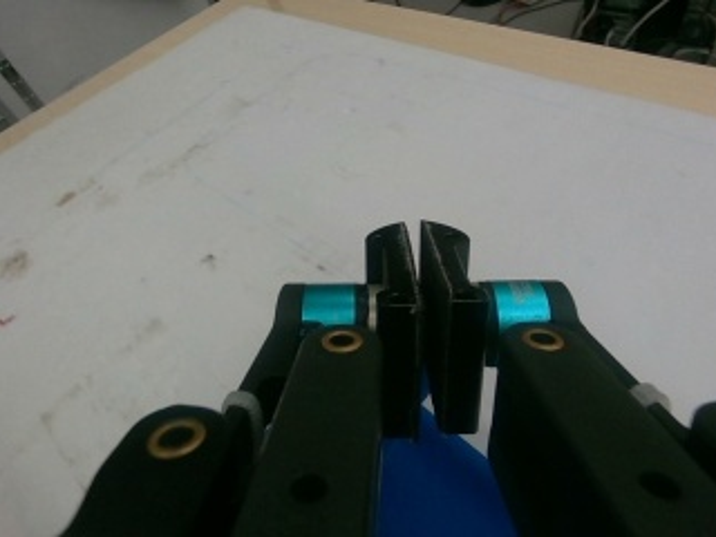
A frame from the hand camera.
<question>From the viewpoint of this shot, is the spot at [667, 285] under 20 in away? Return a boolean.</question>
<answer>true</answer>
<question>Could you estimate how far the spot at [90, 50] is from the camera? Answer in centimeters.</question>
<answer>147 cm</answer>
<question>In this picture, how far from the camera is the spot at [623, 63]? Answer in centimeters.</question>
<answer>32 cm</answer>
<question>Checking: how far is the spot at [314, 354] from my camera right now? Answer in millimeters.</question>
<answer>70 mm</answer>
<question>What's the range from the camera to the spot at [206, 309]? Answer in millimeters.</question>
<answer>273 mm</answer>
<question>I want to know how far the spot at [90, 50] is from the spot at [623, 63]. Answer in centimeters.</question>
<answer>160 cm</answer>
